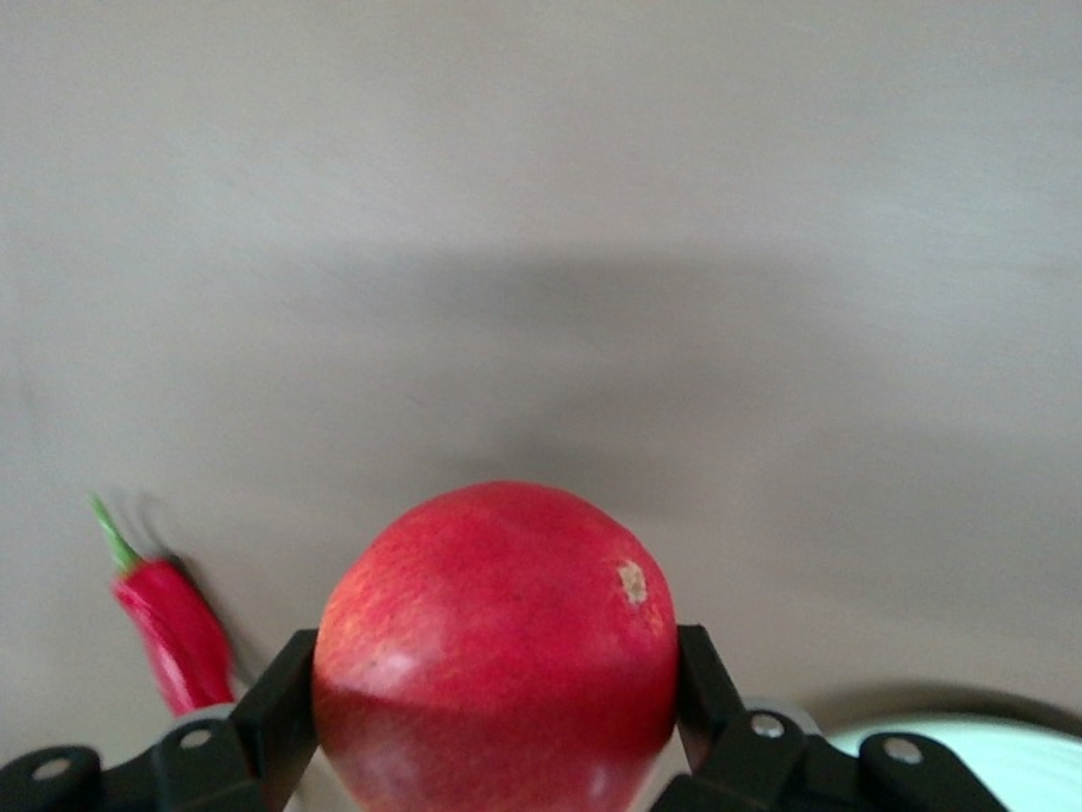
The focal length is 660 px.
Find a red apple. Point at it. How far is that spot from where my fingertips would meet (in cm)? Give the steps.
Where the fingertips would meet: at (502, 647), depth ~ 16.4 cm
Red apple: at (494, 669), depth ~ 11.5 cm
Forward = object depth - fingertip depth = 11.5 - 16.4 = -4.9 cm
Right of the fingertips ~ 0.2 cm
Down from the fingertips ~ -1.4 cm
Straight-line distance = sqrt(forward**2 + right**2 + down**2) = sqrt((-4.9)**2 + 0.2**2 + (-1.4)**2) = 5.1 cm
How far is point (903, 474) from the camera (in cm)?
25.7
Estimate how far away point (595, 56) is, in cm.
26.3
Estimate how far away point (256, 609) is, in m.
0.395
